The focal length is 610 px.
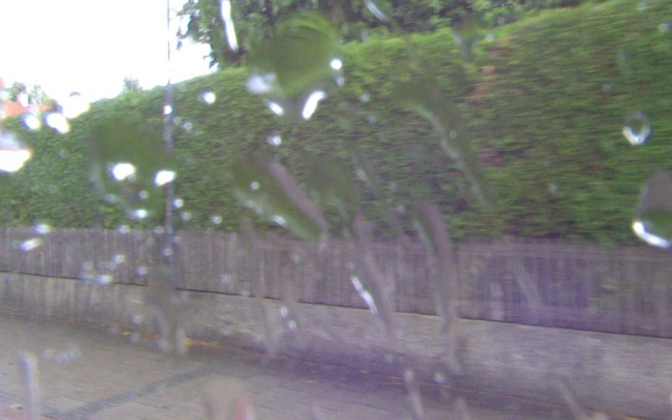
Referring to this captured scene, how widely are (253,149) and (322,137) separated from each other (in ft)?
2.71

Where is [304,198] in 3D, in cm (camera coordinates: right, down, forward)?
(-26, -9, 521)

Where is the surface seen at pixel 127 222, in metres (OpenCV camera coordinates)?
(-2.28, 0.13, 7.06)

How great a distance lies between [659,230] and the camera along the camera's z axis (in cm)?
345

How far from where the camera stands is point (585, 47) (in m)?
3.69

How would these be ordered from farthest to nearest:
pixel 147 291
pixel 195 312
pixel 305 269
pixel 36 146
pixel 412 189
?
pixel 36 146
pixel 147 291
pixel 195 312
pixel 305 269
pixel 412 189

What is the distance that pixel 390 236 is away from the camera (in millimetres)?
4678

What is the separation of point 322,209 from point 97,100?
12.8 feet

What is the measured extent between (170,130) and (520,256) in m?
3.73

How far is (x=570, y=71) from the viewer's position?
12.3 feet

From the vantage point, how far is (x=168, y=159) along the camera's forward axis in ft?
21.2

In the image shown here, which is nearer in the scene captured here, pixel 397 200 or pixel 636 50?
pixel 636 50

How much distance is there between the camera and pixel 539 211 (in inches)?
153

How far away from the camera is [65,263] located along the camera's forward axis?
7.78 metres

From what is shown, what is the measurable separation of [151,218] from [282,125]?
2.13m

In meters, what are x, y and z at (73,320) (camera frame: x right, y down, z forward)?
(-3.01, 1.23, 7.50)

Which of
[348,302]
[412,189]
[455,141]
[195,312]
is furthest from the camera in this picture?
[195,312]

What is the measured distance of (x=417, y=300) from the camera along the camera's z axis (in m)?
4.59

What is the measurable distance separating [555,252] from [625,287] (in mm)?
484

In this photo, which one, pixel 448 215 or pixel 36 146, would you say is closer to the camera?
pixel 448 215

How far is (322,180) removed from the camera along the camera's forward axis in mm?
5094

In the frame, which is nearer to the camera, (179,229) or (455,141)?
(455,141)

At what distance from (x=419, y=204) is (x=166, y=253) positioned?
2957 mm
